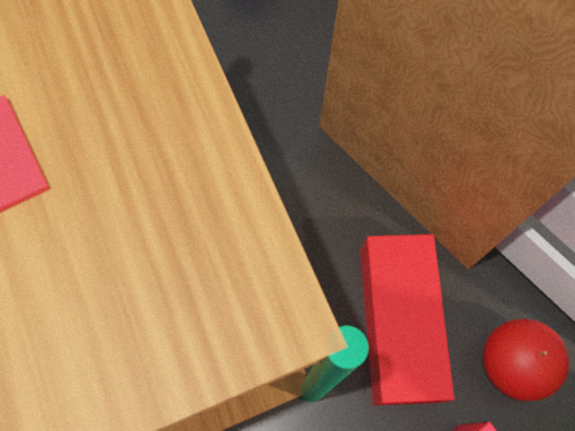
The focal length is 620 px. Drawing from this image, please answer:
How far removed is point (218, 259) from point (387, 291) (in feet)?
0.833

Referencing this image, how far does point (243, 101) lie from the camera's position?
0.627 metres

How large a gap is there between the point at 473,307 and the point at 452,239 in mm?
65

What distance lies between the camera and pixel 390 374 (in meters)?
0.493

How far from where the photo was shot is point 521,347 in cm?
49.0

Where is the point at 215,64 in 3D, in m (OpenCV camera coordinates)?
(-0.039, -0.081, 0.331)

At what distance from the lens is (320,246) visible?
1.892 feet

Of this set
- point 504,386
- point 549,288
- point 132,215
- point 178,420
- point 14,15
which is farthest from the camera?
point 549,288

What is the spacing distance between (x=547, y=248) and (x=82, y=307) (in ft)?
1.240

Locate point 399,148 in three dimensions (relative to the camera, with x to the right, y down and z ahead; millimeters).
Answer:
(94, -56, 520)

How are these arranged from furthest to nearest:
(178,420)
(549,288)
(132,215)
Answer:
(549,288), (132,215), (178,420)

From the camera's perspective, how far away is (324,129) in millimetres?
614

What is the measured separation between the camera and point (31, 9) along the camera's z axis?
0.340 m

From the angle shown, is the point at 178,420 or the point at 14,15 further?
the point at 14,15

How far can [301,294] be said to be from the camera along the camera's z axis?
290 millimetres

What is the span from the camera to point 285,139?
61.4 cm

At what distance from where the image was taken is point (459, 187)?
0.485 metres

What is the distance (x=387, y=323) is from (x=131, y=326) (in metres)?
0.274

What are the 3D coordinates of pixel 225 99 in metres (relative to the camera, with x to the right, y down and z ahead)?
(-0.033, -0.061, 0.324)

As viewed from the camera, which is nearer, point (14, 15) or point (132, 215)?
point (132, 215)

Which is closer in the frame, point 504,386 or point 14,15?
point 14,15

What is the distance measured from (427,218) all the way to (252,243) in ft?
1.008

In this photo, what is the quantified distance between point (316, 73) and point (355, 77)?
150 mm
